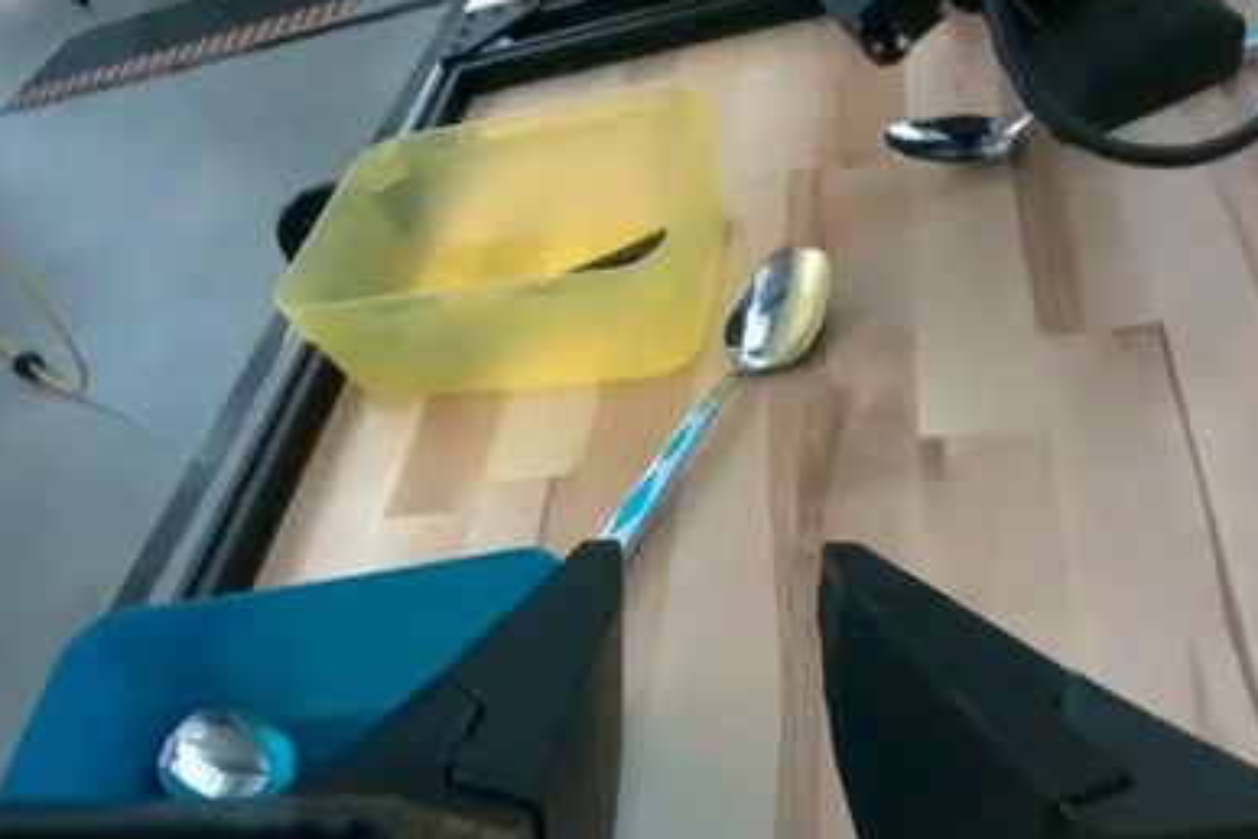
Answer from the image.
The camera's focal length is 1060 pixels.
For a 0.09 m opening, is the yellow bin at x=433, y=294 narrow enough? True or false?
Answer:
False
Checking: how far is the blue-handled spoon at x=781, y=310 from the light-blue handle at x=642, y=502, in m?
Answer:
About 0.099 m
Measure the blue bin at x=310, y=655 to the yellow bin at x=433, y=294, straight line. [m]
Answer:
About 0.151 m
